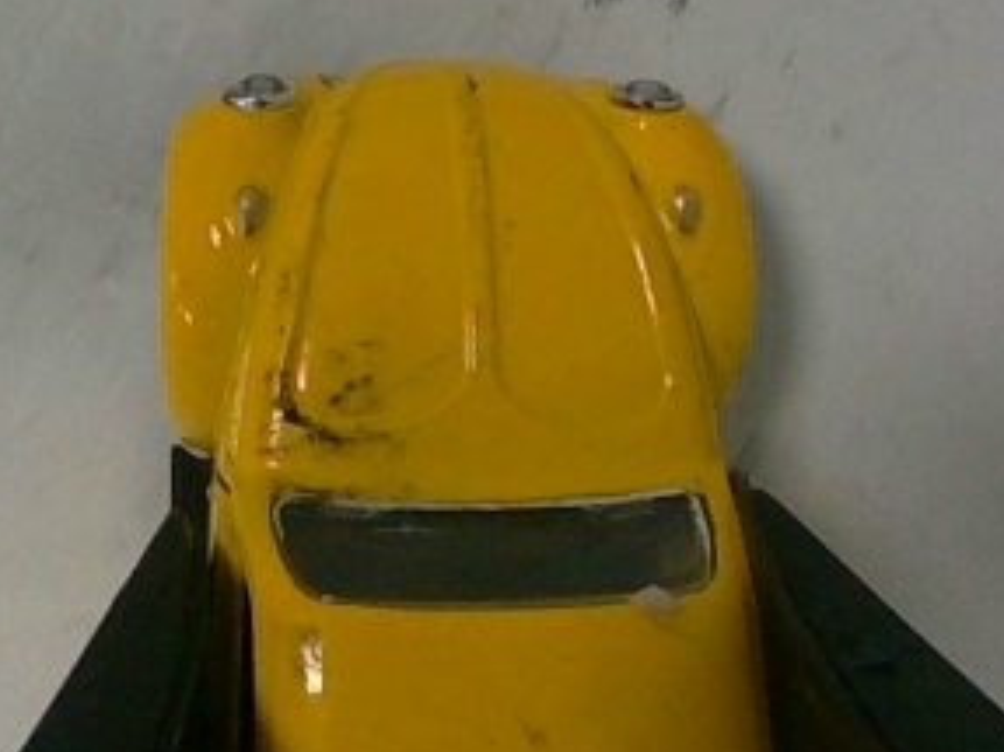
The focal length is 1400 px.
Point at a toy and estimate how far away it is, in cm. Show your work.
Location: (477, 529)
Endpoints: (222, 572), (743, 552)
Size in pixels = sqrt((743 - 222)**2 + (572 - 552)**2) = 521 px
Actual size ~ 3.3 cm
Distance from the camera = focal length * actual size / size in pixels = 1400 * 3.3 / 521 = 8.9 cm
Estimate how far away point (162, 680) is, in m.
0.077
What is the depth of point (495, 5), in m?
0.125
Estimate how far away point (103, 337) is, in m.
0.116
